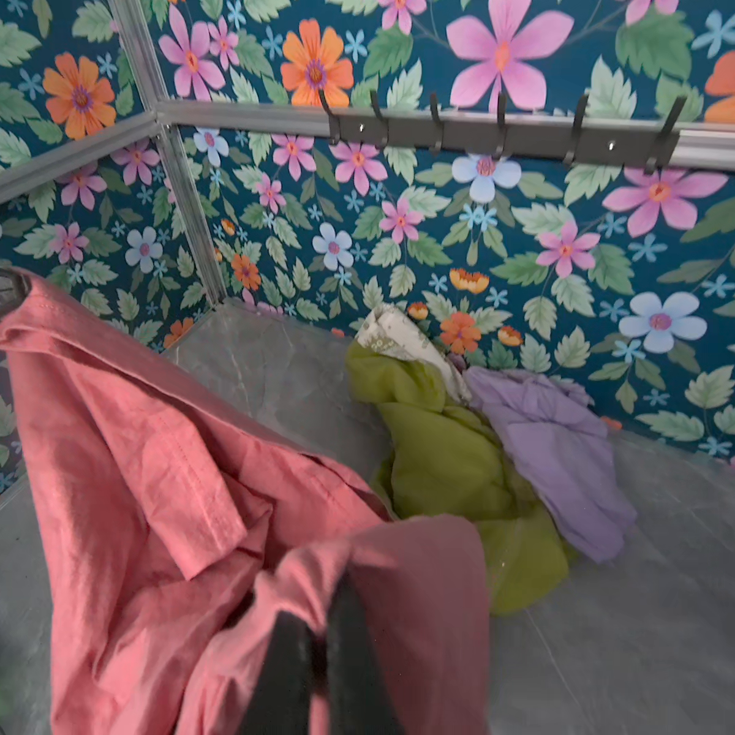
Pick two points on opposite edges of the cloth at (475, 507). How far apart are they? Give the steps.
Real size ≈ 41.2 cm
Edges: (346, 356), (547, 591)
Size in pixels = √((547 - 346)² + (591 - 356)²) = 309 px
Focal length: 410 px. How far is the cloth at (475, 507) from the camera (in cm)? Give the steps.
Depth = focal length × real size / size in pixels = 410 × 41.2 / 309 = 54.7 cm
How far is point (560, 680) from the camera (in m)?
0.440
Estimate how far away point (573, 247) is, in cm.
54.5
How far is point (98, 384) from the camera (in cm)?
21.5
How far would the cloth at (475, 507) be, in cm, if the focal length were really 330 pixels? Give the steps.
Depth = focal length × real size / size in pixels = 330 × 41.2 / 309 = 44.0 cm
